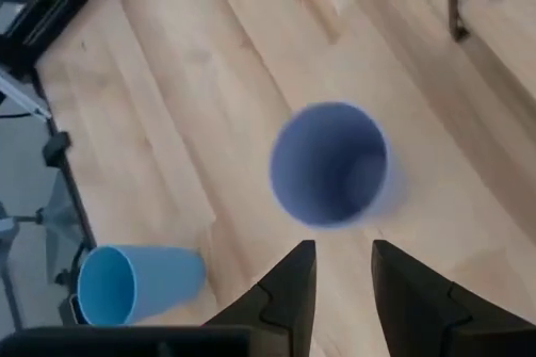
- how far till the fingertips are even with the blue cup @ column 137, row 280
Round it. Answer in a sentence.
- In the gripper's forward direction, the gap from the tips to the blue cup @ column 137, row 280 measures 16 centimetres.
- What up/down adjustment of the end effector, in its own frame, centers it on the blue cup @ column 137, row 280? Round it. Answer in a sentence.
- The gripper's vertical error to the blue cup @ column 137, row 280, expressed in its own frame, is 12 centimetres down.
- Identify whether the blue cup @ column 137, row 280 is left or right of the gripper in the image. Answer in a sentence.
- With the gripper as reference, the blue cup @ column 137, row 280 sits to the left.
